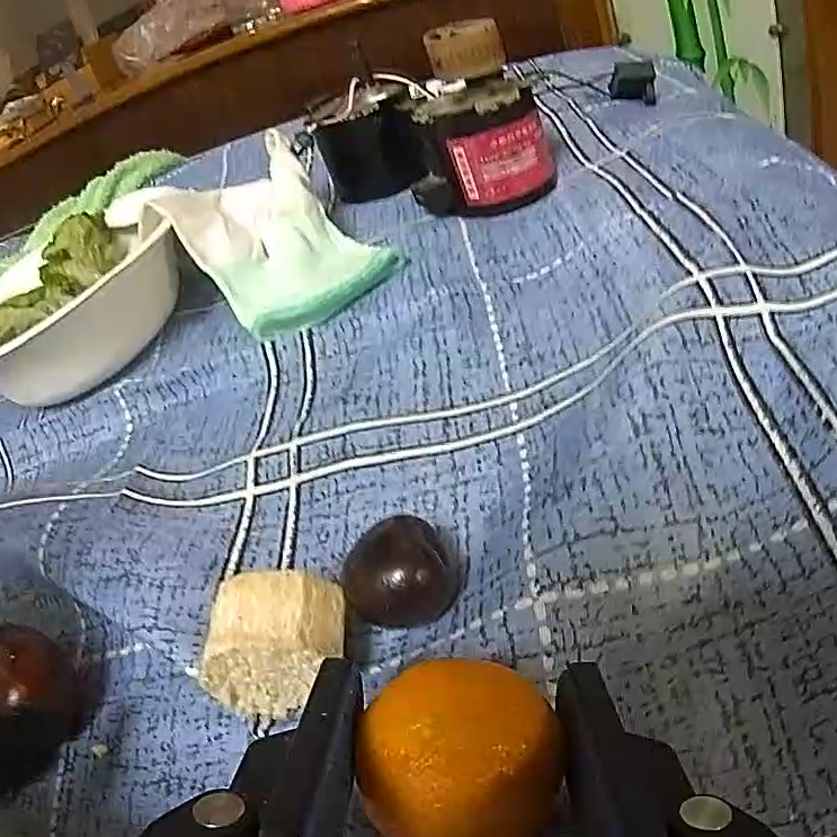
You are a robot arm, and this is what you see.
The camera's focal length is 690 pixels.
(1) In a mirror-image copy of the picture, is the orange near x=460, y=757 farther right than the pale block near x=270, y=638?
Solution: No.
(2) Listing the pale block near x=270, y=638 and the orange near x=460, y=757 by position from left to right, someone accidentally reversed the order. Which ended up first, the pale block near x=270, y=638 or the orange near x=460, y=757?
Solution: The orange.
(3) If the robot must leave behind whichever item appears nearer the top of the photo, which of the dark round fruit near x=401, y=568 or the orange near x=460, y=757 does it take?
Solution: The orange.
